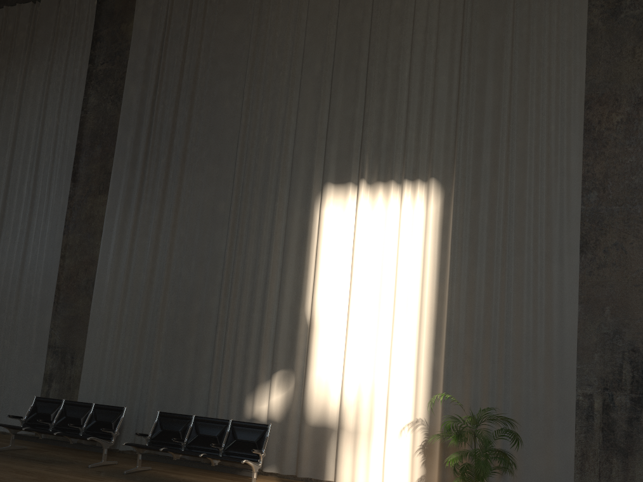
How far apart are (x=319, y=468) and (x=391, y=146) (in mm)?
4764

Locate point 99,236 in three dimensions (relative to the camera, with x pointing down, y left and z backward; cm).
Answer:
(-7, 403, -1022)

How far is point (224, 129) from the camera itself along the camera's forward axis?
962cm

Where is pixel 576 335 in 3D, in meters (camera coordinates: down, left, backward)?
(1.18, -3.20, -6.89)

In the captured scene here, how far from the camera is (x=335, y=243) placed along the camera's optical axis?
837cm

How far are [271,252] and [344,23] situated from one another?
12.5 ft

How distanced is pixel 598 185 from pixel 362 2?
4612 millimetres

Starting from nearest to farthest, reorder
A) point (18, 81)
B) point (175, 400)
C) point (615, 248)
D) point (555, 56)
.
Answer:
1. point (615, 248)
2. point (555, 56)
3. point (175, 400)
4. point (18, 81)

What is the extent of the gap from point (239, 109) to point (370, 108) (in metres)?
2.31

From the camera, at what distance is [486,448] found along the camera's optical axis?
630cm

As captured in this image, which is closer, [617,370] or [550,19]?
[617,370]

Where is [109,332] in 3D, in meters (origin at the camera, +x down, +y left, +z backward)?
(1.57, 3.64, -9.44)

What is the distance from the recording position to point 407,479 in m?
7.09

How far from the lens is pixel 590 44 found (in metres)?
8.01

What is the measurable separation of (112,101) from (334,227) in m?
5.39

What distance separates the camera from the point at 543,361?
692 cm

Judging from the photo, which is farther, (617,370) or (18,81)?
(18,81)

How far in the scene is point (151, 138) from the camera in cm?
1010

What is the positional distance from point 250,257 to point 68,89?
5.44 m

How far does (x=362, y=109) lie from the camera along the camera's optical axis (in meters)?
8.84

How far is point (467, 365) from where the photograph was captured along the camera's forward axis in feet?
23.6

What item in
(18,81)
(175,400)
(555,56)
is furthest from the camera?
(18,81)

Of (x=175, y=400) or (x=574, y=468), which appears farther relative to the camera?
(x=175, y=400)
